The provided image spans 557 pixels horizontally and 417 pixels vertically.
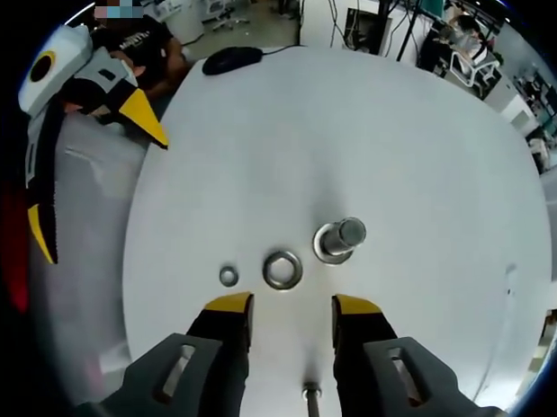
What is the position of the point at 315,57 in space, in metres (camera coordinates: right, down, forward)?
(0.064, -0.274, 0.259)

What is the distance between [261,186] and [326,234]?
0.260 feet

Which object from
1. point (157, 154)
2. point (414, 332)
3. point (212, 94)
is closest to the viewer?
point (414, 332)

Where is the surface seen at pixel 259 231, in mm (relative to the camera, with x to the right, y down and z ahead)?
(-17, 21, 174)

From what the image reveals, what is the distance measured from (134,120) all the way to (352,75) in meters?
0.303

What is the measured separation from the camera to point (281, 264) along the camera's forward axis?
0.162 meters

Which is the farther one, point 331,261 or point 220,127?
point 220,127

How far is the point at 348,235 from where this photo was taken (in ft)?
0.332

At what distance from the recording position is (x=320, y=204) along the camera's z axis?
17.6cm

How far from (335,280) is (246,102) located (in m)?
0.239

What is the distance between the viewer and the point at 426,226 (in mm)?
158

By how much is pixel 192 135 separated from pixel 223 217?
0.128 metres

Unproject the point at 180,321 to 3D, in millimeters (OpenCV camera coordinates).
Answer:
(-102, 115, 152)

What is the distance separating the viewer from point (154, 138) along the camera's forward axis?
0.318 ft

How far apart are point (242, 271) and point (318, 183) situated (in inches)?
4.34

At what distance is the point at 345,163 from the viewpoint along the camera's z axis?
187mm

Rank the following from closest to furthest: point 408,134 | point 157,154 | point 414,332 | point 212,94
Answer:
point 414,332 → point 408,134 → point 157,154 → point 212,94

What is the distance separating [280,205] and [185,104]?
23.3cm

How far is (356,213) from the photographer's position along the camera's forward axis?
170mm

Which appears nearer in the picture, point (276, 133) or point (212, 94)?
point (276, 133)

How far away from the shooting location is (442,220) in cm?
15.7

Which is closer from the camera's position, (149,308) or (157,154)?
(149,308)

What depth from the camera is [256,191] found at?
186 mm
